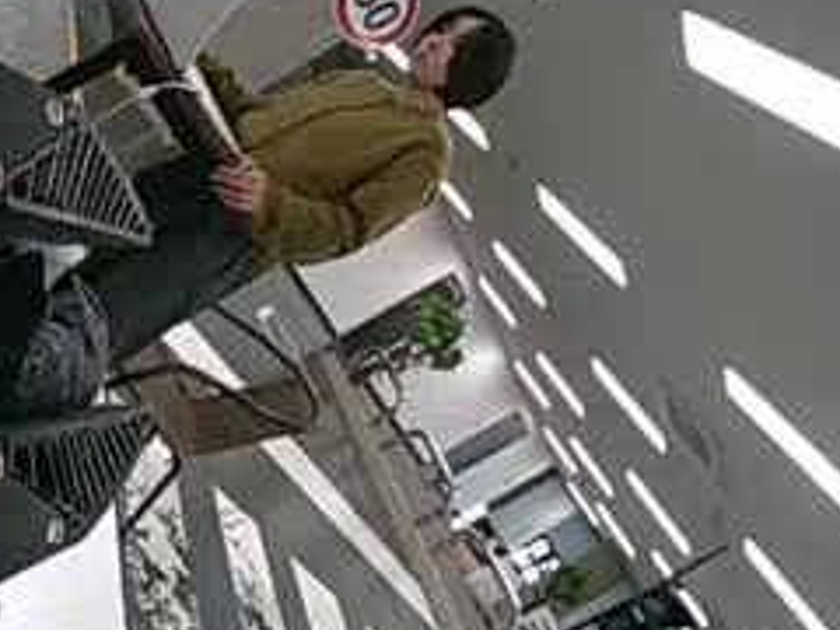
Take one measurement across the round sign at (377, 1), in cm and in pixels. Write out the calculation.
True size: about 42.0 cm
Endpoints: (337, 1), (418, 1)
Apparent size = 418 - 337 = 81 px
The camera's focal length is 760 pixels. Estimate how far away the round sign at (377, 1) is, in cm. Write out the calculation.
Depth = focal length * true size / apparent size = 760 * 42.0 / 81 = 394.1 cm
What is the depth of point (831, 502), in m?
4.345
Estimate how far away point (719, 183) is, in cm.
365.4
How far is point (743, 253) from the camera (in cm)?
378.1
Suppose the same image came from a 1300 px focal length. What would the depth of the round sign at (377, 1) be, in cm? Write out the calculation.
Depth = focal length * true size / apparent size = 1300 * 42.0 / 81 = 674.1 cm
